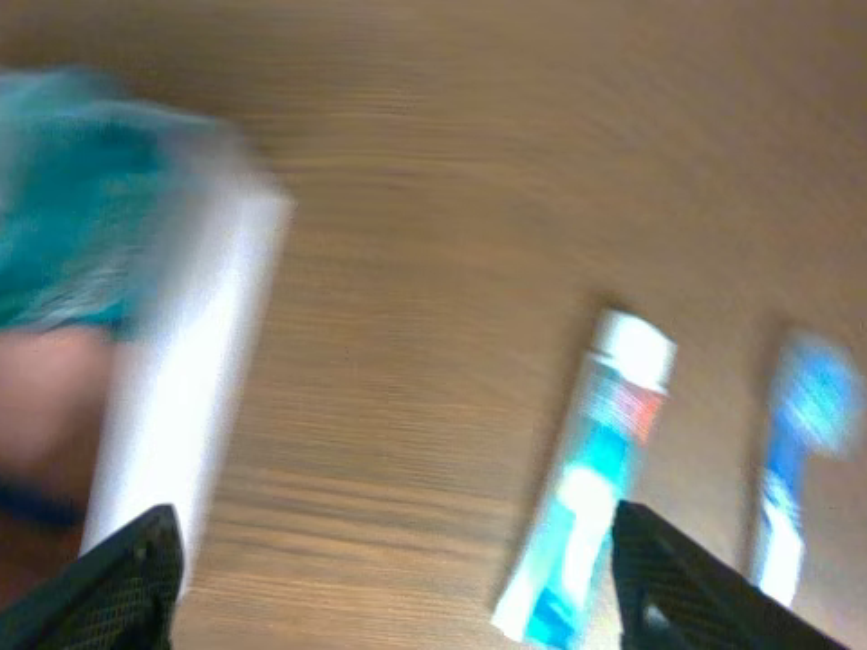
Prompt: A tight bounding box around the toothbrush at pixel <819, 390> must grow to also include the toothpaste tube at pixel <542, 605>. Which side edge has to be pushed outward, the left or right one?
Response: left

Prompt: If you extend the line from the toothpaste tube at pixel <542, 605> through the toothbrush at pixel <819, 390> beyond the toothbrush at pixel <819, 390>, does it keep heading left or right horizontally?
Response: right

